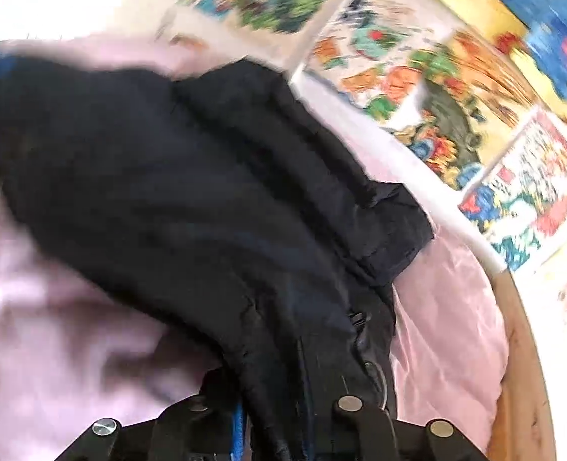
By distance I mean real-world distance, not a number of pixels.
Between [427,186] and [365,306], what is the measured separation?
20.50 inches

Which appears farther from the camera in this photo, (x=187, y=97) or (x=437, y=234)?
(x=437, y=234)

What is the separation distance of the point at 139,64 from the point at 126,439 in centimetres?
53.8

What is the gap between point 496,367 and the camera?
1.261 feet

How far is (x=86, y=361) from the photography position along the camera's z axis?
0.400 feet

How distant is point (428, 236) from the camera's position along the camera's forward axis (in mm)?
556

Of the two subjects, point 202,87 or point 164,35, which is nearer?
point 202,87

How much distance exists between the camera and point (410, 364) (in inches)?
13.89

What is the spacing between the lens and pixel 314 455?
58mm

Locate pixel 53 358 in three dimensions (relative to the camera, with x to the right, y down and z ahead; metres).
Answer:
(-0.116, 0.061, 0.113)

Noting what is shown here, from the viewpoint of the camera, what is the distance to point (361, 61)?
696mm

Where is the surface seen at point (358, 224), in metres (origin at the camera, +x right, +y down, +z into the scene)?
(0.109, -0.010, 0.439)

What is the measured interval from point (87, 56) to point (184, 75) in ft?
0.630

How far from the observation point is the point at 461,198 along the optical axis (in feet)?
2.352

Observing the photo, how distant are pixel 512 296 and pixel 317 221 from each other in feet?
1.772

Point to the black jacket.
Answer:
[187, 208]

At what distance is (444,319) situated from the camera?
417mm
